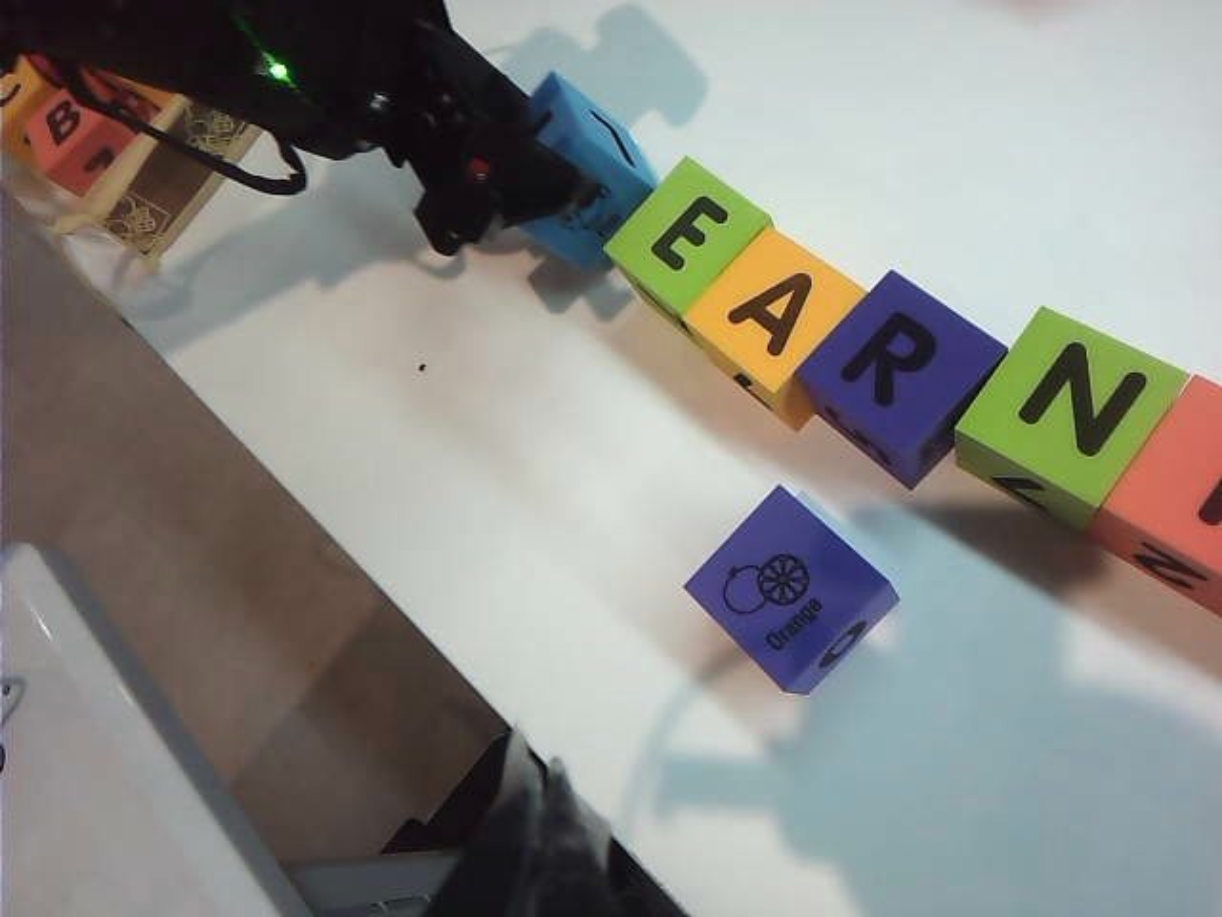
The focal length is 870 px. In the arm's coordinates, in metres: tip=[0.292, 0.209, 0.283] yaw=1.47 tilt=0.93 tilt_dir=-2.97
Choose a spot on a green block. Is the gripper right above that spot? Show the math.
Green block: at (1072, 405)
Going straight down, the gripper lands at: (841, 769)
Gap right in the image ≈ 0.089 m
Gap up in the image ≈ 0.117 m
Image right, in the arm's axes = (cos(yaw), sin(yaw)) = (cos(1.47), sin(1.47)) = (0.101, 0.995)
Image up, in the arm's axes = (-sin(yaw), cos(yaw)) = (-0.995, 0.101)
Move = gap right × image right + gap up × image up = 0.089 × (0.101, 0.995) + 0.117 × (-0.995, 0.101) = (-0.107, 0.100) m
New position = tip + move = (0.292, 0.209) + (-0.107, 0.100) = (0.185, 0.309) m
Length of the move = √((-0.107)² + 0.100²) = 0.146 m
Lined up (within 0.02 m)? 0.146 ≥ 0.02, so no
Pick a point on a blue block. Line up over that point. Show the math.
Blue block: at (579, 128)
Going straight down, the gripper lands at: (841, 769)
Gap right in the image ≈ -0.072 m
Gap up in the image ≈ 0.230 m
Image right, in the arm's axes = (cos(yaw), sin(yaw)) = (cos(1.47), sin(1.47)) = (0.101, 0.995)
Image up, in the arm's axes = (-sin(yaw), cos(yaw)) = (-0.995, 0.101)
Move = gap right × image right + gap up × image up = -0.072 × (0.101, 0.995) + 0.230 × (-0.995, 0.101) = (-0.236, -0.048) m
New position = tip + move = (0.292, 0.209) + (-0.236, -0.048) = (0.056, 0.161) m
Length of the move = √((-0.236)² + (-0.048)²) = 0.241 m
Lined up already (within 0.02 m)? 0.241 ≥ 0.02, so no
